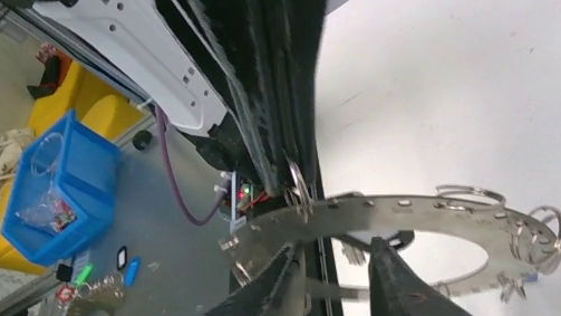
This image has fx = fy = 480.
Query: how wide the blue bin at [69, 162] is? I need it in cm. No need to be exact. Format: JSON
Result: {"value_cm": 24}
